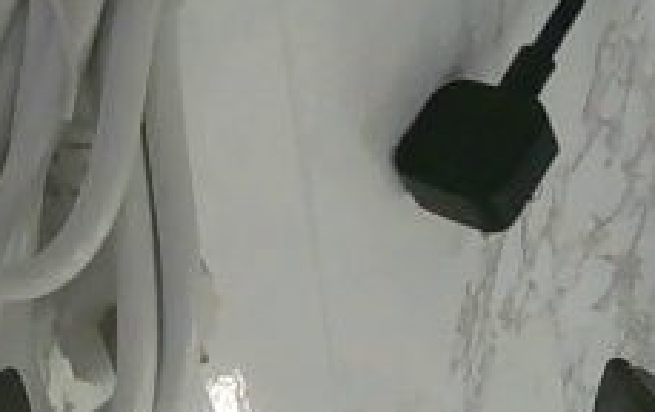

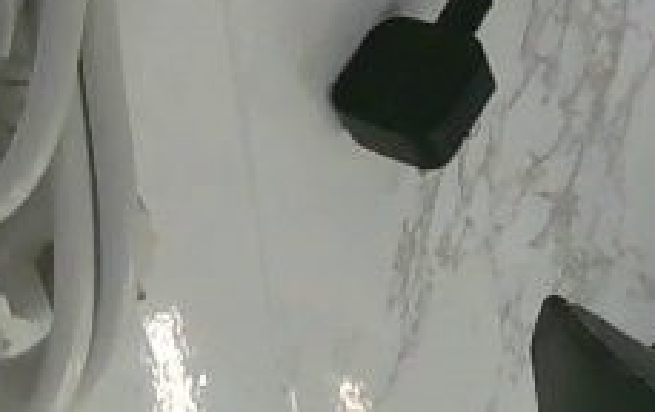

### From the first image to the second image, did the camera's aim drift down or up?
down

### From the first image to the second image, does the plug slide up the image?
yes

